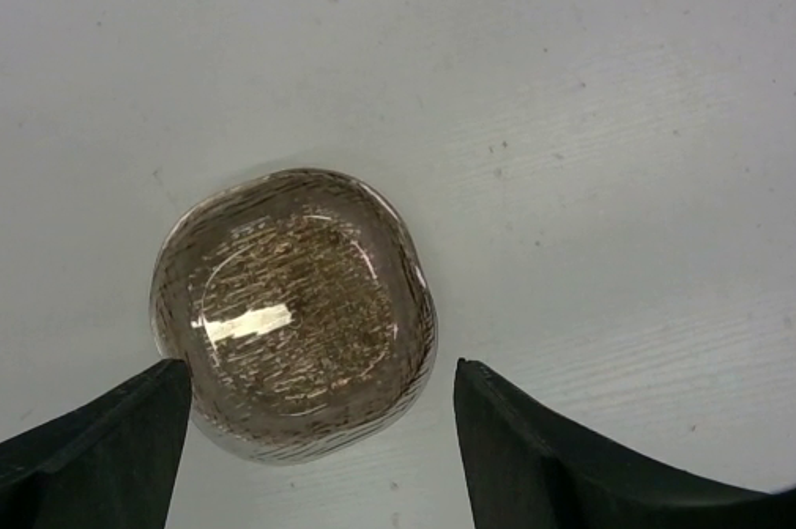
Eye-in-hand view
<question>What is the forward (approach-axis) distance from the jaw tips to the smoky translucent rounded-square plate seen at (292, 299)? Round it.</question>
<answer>14 centimetres forward.</answer>
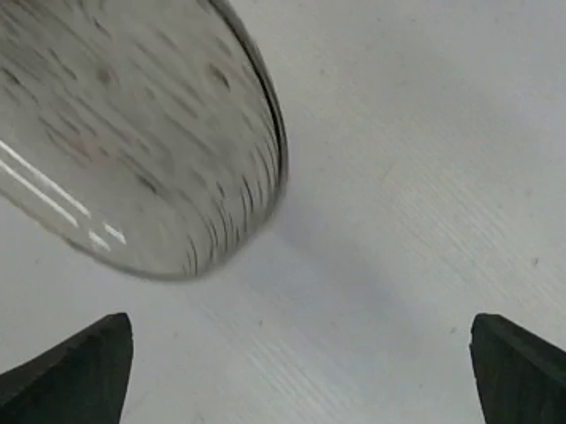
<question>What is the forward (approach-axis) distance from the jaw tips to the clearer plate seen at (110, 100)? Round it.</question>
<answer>10 centimetres forward.</answer>
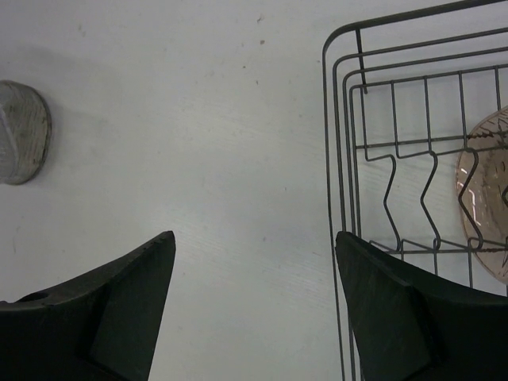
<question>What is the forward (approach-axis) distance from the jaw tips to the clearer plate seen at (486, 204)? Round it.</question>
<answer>11 centimetres forward.</answer>
